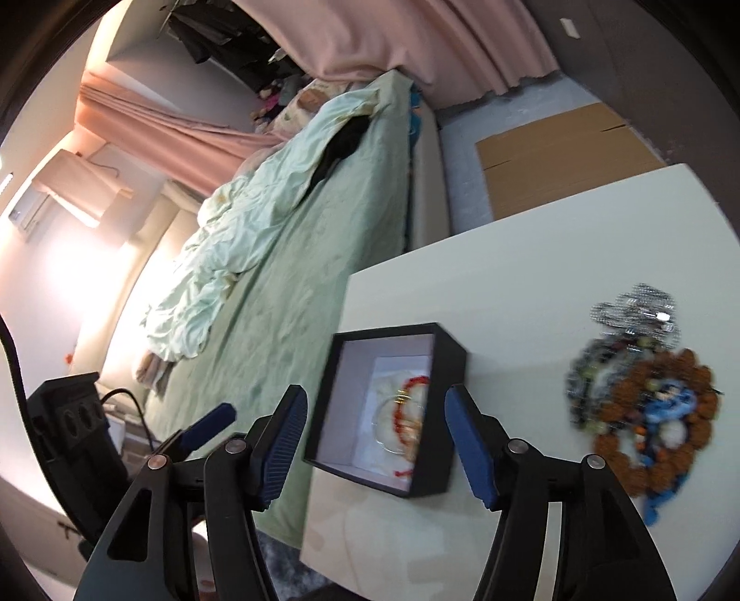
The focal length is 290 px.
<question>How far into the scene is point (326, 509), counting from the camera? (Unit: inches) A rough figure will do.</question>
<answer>9</answer>
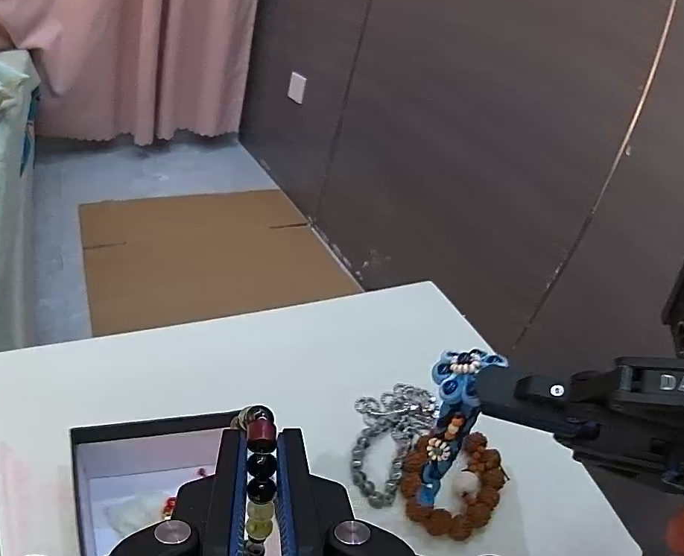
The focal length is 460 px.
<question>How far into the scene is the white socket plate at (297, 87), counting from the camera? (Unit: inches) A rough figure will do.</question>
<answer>55</answer>
